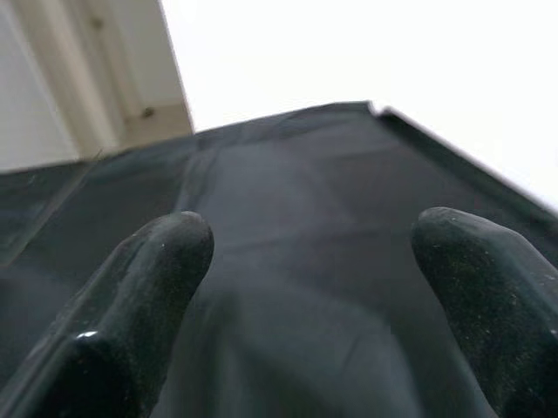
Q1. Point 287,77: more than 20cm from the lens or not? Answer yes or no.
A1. Yes

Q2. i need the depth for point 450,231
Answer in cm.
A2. ~8.3cm

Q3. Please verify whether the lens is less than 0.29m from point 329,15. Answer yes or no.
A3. No

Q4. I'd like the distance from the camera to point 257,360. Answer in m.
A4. ~0.164m

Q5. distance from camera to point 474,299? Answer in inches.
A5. ~2.8in

